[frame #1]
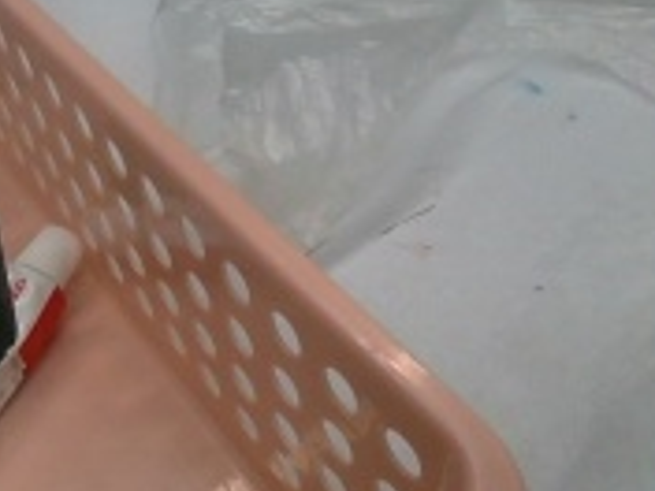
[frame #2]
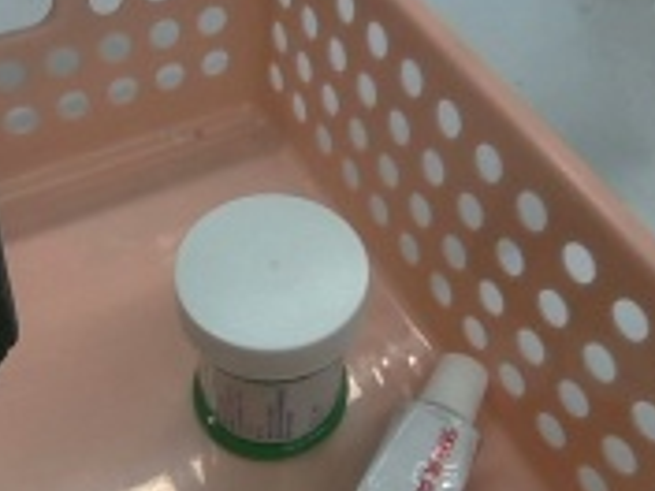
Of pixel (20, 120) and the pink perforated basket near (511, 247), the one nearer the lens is the pink perforated basket near (511, 247).
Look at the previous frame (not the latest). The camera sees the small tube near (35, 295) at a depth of 8 in.
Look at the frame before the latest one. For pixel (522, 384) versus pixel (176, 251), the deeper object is pixel (522, 384).
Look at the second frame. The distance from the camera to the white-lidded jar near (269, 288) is 6 in.
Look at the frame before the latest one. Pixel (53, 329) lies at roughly 9 in from the camera.
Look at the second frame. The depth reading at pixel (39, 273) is 9 in.
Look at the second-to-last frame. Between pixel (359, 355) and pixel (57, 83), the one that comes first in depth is pixel (359, 355).
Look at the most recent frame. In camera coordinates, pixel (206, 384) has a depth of 8 in.
